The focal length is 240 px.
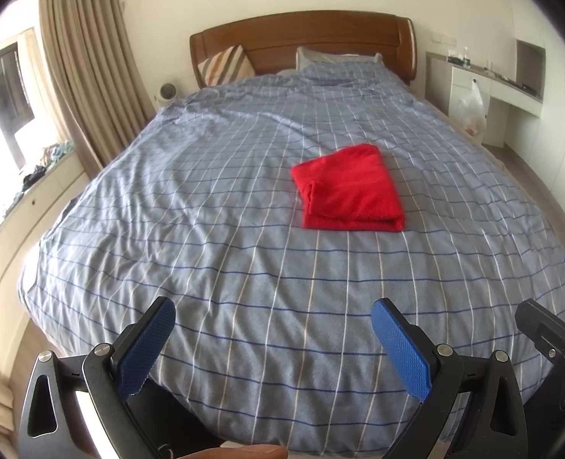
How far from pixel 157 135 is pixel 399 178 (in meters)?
0.986

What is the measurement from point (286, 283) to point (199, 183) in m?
0.355

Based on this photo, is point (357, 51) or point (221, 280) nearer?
point (221, 280)

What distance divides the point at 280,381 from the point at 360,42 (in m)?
1.974

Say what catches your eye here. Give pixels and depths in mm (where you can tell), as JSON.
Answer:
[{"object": "wooden headboard", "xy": [302, 35], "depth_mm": 1311}, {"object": "low cabinet", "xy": [15, 215]}, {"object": "red cloth", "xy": [350, 192], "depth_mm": 401}]

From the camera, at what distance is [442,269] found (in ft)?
0.983

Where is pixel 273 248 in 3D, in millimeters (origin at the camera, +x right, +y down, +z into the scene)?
(-14, 31, 374)

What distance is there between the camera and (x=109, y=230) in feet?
1.510

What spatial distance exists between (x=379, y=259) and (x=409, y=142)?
0.471 meters

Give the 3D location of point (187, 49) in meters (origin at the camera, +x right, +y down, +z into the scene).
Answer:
(-0.818, -1.603, 1.517)

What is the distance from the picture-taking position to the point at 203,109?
1.028 m

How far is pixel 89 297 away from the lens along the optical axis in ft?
1.070

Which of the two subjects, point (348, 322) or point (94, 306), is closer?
point (348, 322)

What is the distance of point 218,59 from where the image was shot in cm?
142.9

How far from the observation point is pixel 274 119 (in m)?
0.830

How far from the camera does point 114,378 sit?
0.052 metres

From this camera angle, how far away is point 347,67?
1.235 metres

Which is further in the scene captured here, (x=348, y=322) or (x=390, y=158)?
(x=390, y=158)
